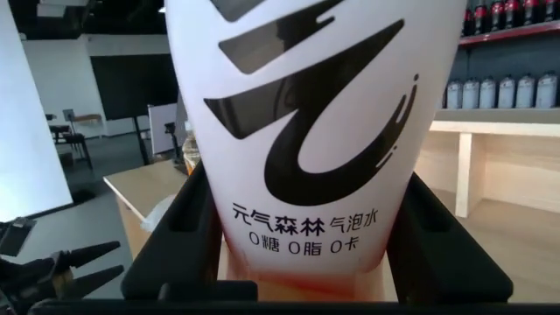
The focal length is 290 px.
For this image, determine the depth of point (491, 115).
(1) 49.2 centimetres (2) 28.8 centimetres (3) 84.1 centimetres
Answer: 1
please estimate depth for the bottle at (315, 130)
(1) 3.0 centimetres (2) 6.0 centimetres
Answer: 2
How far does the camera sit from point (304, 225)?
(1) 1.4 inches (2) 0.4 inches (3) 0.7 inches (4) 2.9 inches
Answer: 4
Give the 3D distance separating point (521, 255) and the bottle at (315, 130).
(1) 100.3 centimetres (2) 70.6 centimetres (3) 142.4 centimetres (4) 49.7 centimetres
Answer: 4
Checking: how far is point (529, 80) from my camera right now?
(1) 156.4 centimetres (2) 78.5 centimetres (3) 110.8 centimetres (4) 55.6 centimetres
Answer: 1
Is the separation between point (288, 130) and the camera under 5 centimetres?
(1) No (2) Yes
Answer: 1
